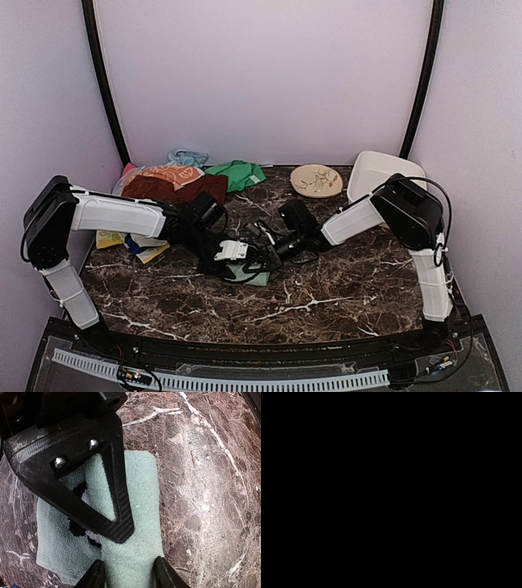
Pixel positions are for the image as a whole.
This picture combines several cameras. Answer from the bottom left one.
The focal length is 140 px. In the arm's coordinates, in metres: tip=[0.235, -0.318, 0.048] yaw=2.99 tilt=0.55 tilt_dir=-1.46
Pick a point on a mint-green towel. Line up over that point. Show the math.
Mint-green towel: at (140, 485)
Where the gripper would land: (130, 564)
Error right in the image ~ 0.008 m
Error up in the image ~ 0.057 m
Image right, in the arm's axes = (cos(yaw), sin(yaw)) = (cos(2.99), sin(2.99)) = (-0.989, 0.151)
Image up, in the arm's axes = (-sin(yaw), cos(yaw)) = (-0.151, -0.989)
Move = error right * image right + error up * image up = 0.008 * (-0.989, 0.151) + 0.057 * (-0.151, -0.989) = (-0.017, -0.055) m
New position = tip + move = (0.235, -0.318) + (-0.017, -0.055) = (0.218, -0.373) m
Distance to move = sqrt((-0.017)**2 + (-0.055)**2) = 0.058 m
Lined up to begin with (within 0.02 m)? 0.058 >= 0.02, so no
